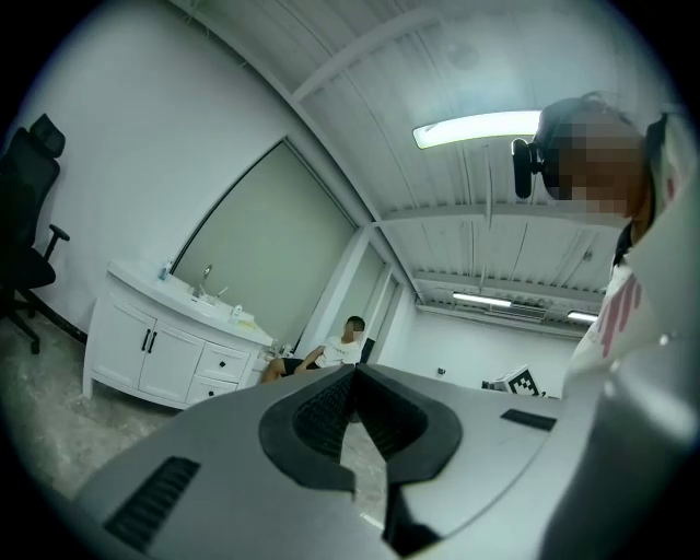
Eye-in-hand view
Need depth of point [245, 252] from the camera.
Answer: That's 139 cm.
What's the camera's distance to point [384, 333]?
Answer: The depth is 337 cm.
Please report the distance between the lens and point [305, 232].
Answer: Its depth is about 188 cm.
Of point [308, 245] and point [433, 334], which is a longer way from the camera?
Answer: Point [433, 334], it's more distant.
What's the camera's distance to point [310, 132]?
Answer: Approximately 150 cm.
